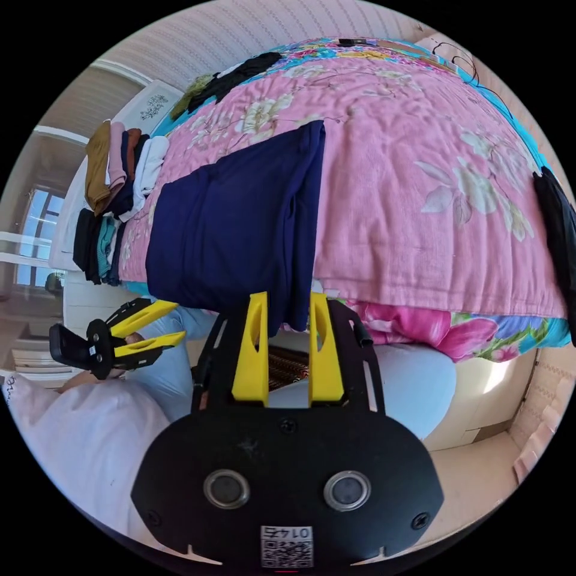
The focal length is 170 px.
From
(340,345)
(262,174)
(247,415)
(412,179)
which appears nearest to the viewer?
(247,415)

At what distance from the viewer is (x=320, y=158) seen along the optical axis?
0.184 meters

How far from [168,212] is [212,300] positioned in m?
0.266

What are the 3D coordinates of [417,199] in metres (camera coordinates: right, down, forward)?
(0.146, -0.105, 0.136)

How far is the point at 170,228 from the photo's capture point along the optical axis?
31.6cm

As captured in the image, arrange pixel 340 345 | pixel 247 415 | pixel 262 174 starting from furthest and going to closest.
1. pixel 262 174
2. pixel 340 345
3. pixel 247 415

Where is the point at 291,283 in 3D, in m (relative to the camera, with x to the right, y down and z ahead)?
(0.007, -0.013, 0.201)

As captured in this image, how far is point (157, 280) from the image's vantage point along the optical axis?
342 mm

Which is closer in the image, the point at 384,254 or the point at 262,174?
the point at 384,254

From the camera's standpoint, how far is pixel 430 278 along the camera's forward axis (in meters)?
0.139

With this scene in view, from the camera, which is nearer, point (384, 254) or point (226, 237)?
point (384, 254)

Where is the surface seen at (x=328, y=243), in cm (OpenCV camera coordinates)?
(4.8, -5.7, 18.3)

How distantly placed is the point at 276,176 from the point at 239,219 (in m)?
0.085

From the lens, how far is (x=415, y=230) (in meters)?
0.139

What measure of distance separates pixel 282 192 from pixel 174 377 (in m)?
0.451

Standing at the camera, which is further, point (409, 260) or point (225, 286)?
point (225, 286)

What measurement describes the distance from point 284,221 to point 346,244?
8.1 cm

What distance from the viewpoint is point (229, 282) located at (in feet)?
0.806

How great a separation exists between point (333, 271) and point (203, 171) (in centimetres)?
35.7

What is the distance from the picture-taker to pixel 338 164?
176mm

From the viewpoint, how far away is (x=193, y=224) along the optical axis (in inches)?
11.04

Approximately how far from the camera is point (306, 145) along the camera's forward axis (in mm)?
185

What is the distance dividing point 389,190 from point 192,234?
321 mm
